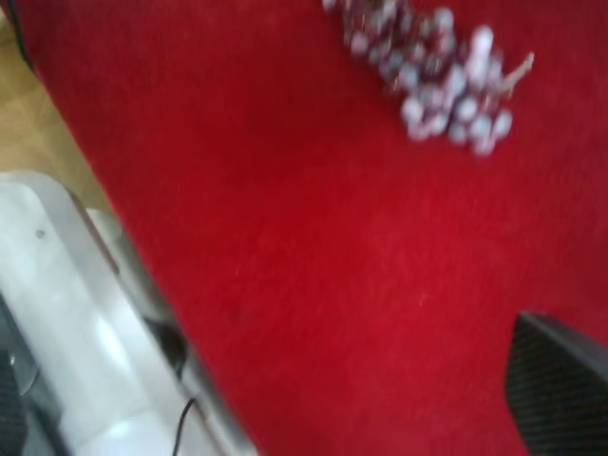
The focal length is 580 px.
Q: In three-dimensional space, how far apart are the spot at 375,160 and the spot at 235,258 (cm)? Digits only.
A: 13.2
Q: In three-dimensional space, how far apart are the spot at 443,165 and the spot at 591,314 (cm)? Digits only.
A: 15.1
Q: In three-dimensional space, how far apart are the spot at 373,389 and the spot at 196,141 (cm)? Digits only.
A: 23.2
